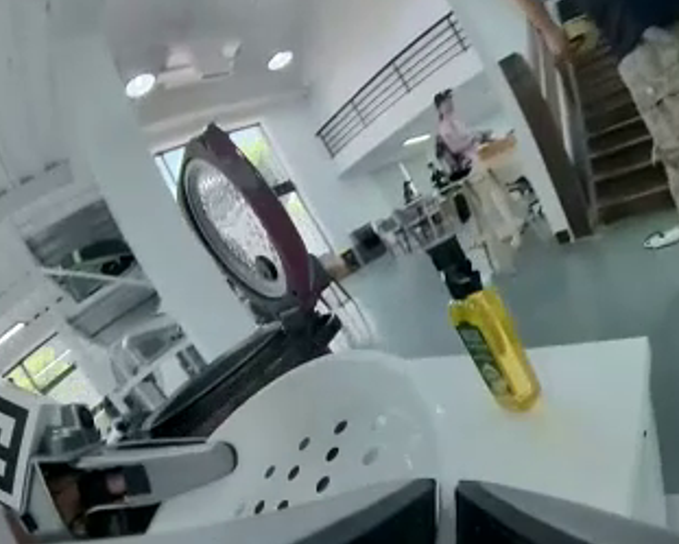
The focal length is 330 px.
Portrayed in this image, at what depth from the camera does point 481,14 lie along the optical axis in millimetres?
1907

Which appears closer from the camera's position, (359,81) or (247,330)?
(247,330)

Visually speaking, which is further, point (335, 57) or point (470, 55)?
point (335, 57)

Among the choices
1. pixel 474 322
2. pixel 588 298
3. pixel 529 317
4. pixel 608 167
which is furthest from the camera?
pixel 608 167

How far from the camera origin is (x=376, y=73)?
6.27 m

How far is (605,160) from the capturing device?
75.24 inches

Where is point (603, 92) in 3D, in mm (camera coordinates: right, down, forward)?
(2253, -1777, 2233)

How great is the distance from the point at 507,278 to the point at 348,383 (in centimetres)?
222.1

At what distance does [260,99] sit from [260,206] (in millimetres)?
7819

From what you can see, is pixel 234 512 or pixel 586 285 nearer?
pixel 234 512

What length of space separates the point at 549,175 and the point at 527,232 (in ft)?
2.45

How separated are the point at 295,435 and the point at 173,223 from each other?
60.51 inches

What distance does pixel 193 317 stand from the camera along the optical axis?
1.50 m

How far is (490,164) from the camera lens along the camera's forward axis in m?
2.17

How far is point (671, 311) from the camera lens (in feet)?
2.59

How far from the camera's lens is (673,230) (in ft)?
3.74

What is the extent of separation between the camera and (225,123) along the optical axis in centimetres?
691.4

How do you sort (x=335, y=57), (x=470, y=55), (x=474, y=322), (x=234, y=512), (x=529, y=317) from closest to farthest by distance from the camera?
(x=234, y=512)
(x=474, y=322)
(x=529, y=317)
(x=470, y=55)
(x=335, y=57)

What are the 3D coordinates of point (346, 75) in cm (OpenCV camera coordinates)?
(-4.9, -416.1, 676.6)

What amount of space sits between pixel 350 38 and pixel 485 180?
5.68 meters

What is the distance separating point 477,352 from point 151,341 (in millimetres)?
2010

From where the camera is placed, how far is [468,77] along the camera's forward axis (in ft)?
16.98

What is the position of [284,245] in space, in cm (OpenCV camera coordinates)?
(-6.7, -3.2, 42.2)
